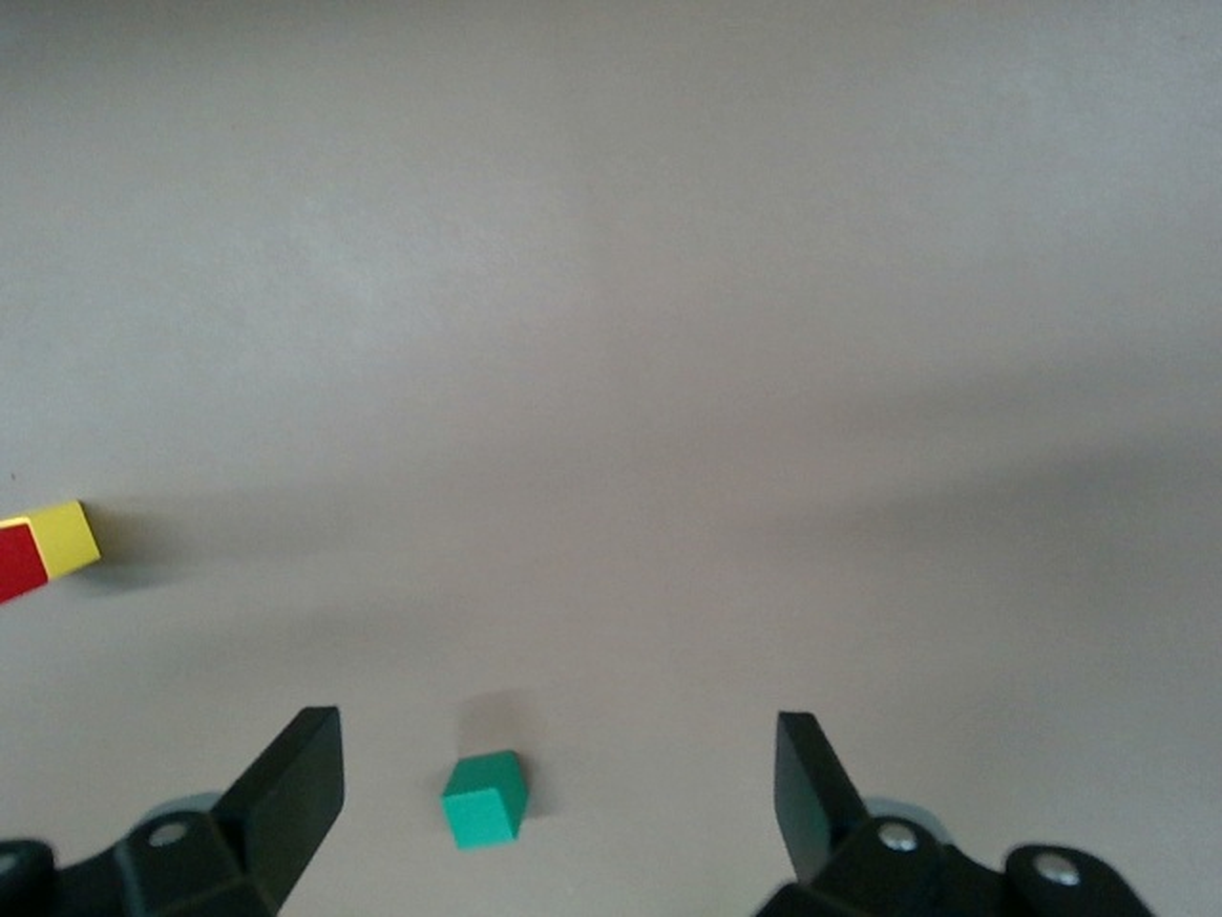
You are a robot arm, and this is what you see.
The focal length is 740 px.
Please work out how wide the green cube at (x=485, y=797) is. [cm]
6.6 centimeters
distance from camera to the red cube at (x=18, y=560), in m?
0.525 meters
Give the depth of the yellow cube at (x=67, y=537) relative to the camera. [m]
0.567 meters
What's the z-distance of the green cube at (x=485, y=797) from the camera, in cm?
55.8 centimeters
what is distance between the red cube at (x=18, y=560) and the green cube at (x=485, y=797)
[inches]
14.9 inches
